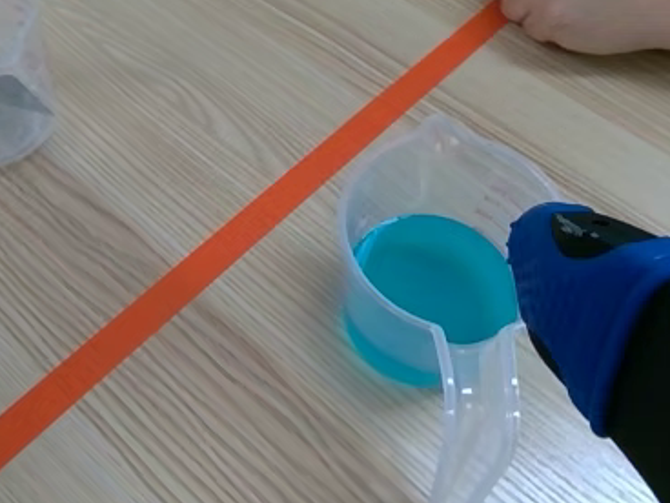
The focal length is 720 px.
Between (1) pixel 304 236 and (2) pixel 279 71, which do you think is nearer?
(1) pixel 304 236

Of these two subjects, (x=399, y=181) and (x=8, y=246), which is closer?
(x=399, y=181)

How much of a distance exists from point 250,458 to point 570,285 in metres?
0.240

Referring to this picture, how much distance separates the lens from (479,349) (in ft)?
0.868

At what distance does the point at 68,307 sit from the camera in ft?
1.127

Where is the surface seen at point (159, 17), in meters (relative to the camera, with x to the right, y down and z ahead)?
(-0.115, -0.153, 0.451)

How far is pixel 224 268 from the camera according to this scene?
0.361 m

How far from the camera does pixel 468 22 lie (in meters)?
0.466

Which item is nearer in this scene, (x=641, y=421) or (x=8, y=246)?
(x=641, y=421)

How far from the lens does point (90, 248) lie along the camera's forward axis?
36.1cm

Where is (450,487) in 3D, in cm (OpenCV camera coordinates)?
(4.1, 8.5, 26.6)

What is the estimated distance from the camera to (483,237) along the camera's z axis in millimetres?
341

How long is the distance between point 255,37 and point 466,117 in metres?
0.142

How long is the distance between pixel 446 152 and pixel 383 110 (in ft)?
0.399

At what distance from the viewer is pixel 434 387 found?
337mm

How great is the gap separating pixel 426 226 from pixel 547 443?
11.1 centimetres

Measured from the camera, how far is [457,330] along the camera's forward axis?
34.0cm

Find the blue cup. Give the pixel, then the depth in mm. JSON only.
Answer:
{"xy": [432, 277], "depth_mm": 347}
